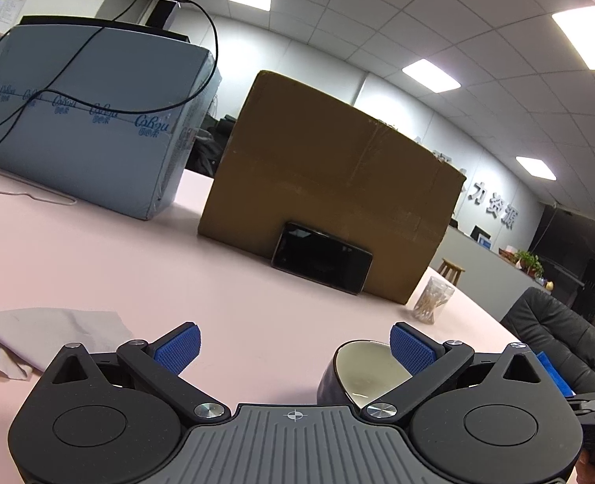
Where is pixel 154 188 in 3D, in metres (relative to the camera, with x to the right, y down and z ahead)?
(-0.220, -0.084, 0.410)

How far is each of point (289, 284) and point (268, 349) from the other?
0.18m

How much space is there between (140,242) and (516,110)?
3904mm

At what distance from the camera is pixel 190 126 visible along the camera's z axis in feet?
1.44

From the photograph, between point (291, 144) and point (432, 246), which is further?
point (432, 246)

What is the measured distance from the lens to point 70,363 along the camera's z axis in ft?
0.22

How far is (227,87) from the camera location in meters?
3.62

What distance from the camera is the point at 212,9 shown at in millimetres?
3086

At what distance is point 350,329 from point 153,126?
1.327ft

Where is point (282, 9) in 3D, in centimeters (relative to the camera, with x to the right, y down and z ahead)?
(-17.7, -281.2, 272.7)

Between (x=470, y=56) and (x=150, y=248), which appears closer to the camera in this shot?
(x=150, y=248)

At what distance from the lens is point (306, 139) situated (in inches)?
17.58

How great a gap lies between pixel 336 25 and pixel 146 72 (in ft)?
11.08

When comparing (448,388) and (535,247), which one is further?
(535,247)

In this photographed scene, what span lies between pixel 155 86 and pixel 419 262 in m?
0.55

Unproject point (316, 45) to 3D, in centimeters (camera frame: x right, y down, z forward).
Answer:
(27.3, -280.6, 349.9)

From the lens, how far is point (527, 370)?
0.212ft

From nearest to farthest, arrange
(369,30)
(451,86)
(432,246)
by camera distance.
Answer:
(432,246)
(369,30)
(451,86)

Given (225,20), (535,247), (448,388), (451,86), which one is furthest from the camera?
(535,247)

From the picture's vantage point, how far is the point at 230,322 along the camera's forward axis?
0.911 ft

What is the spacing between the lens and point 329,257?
1.608 ft

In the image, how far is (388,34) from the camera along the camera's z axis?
2507 millimetres

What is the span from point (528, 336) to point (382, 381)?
202.8 centimetres
